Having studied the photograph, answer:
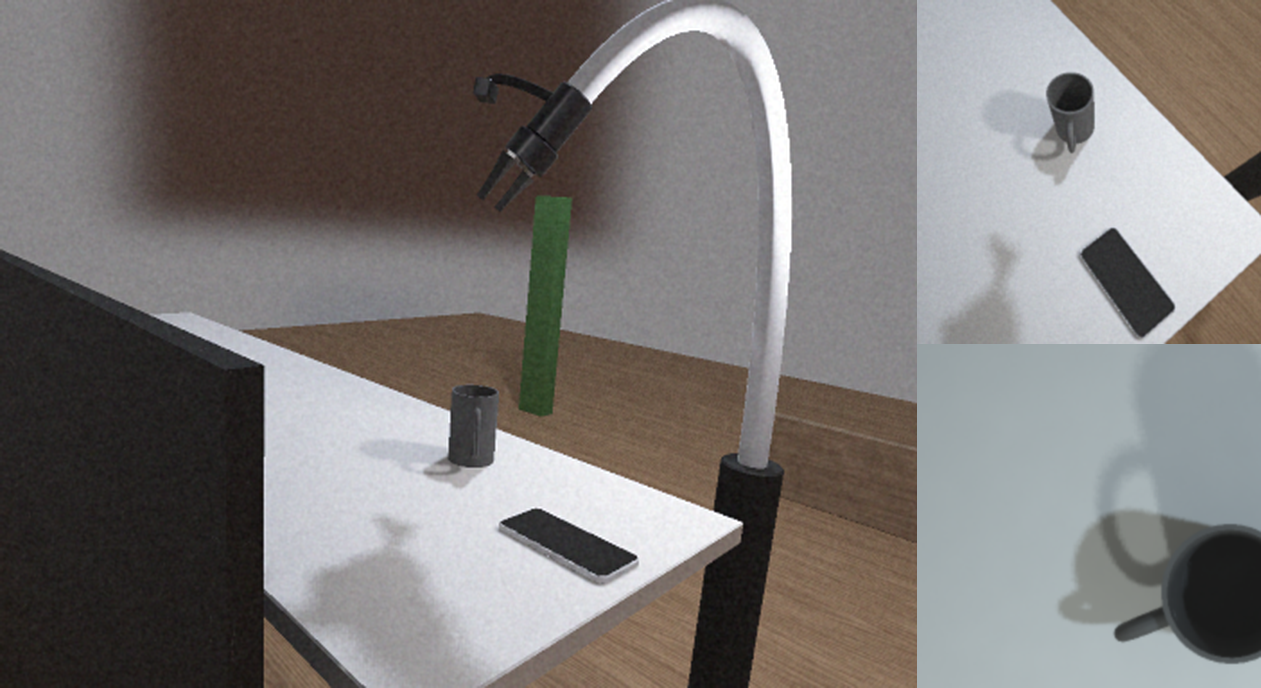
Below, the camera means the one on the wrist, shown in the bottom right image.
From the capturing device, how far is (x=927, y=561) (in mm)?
555

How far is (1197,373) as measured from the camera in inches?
20.74

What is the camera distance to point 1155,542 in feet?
1.73

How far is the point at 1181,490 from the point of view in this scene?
1.722ft

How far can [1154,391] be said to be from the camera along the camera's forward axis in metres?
0.53
